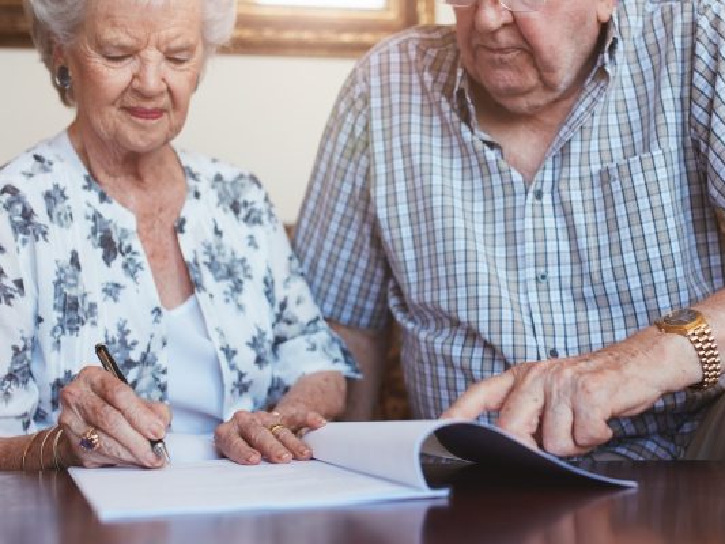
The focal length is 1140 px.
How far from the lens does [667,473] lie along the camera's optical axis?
1.12 metres

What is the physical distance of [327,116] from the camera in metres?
2.49

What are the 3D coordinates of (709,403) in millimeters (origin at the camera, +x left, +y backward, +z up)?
(-526, -1701, -199)

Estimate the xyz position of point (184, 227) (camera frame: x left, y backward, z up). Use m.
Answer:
(0.28, -1.83, 0.07)

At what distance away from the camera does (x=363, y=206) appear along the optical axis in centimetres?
197

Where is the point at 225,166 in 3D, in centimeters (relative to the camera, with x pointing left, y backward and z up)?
(24, -198, 18)

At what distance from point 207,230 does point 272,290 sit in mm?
155

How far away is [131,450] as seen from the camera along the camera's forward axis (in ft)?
4.09

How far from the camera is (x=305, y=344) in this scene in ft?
6.19

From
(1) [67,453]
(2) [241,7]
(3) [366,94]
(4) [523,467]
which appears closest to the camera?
(4) [523,467]

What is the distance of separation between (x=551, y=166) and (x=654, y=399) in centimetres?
55

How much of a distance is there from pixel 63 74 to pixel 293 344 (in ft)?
1.84

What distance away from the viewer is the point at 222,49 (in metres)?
2.38

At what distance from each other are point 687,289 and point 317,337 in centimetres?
61

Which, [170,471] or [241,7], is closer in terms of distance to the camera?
[170,471]

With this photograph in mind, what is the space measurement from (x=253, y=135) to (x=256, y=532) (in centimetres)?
171

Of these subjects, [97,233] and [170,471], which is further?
[97,233]

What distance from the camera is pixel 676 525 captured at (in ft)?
2.74

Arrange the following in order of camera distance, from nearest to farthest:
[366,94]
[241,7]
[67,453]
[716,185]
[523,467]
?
1. [523,467]
2. [67,453]
3. [716,185]
4. [366,94]
5. [241,7]

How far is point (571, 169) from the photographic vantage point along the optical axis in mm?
1758

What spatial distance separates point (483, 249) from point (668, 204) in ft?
0.97

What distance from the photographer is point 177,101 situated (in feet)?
5.72
